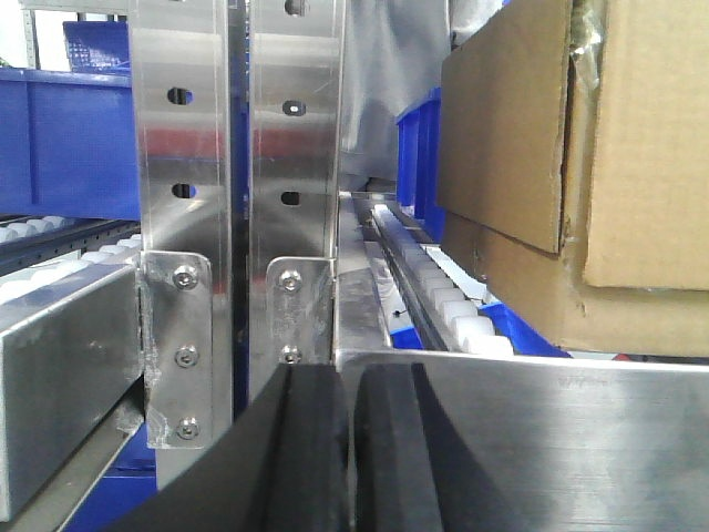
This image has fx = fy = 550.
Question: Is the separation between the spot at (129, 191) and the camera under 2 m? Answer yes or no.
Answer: yes

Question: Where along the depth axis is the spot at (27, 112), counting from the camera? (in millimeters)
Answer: 761 mm

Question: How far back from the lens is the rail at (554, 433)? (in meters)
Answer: 0.191 m

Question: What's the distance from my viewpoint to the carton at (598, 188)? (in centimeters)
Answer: 24.8 cm

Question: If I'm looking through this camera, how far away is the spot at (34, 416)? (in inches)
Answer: 9.1 in

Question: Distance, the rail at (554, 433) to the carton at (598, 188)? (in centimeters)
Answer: 11.6 cm

